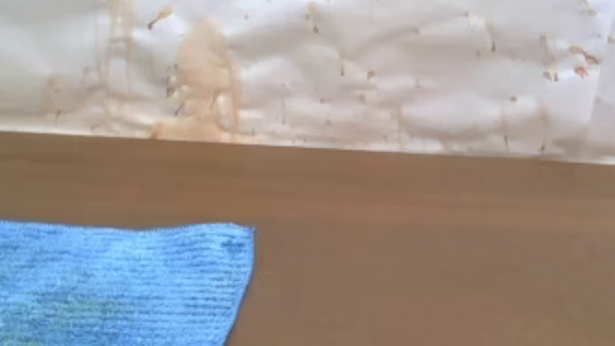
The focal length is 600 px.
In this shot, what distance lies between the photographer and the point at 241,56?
60.4 centimetres

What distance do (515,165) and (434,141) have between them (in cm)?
8.8

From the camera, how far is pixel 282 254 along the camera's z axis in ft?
1.467

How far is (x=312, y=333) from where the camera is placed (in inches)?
14.51

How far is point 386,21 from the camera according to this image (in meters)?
0.582

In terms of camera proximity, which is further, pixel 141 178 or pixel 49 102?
pixel 49 102

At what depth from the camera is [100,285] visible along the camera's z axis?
15.95 inches

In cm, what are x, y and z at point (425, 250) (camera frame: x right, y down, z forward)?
(9.2, 6.0, 45.7)

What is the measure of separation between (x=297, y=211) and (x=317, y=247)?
0.056 m

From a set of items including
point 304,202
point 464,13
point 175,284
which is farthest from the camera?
point 464,13

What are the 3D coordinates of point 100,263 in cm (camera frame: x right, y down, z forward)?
(-14.2, 6.4, 42.8)

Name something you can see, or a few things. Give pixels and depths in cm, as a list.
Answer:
- cloth (8, 345): 35.3 cm

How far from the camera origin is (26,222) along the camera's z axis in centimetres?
47.9

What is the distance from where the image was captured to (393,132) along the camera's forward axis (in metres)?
0.624

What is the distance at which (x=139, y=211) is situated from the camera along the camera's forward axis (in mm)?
500

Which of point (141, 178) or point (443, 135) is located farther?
point (443, 135)

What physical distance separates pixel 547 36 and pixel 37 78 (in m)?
0.499
